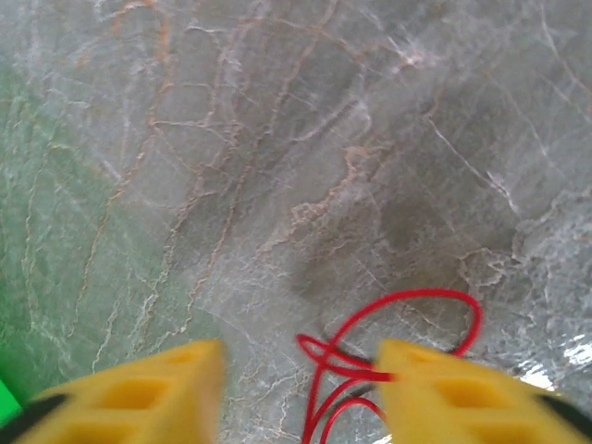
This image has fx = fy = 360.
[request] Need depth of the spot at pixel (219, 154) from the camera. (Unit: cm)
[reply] About 11.4 centimetres
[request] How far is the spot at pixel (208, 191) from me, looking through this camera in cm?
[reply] About 11.8 centimetres
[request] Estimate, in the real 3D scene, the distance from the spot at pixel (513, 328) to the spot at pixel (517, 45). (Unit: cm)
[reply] About 7.0 centimetres
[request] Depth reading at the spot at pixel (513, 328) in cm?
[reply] About 9.5 centimetres
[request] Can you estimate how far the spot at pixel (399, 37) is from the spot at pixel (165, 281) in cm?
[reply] About 11.0 centimetres
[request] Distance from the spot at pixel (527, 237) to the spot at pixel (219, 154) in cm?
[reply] About 8.9 centimetres
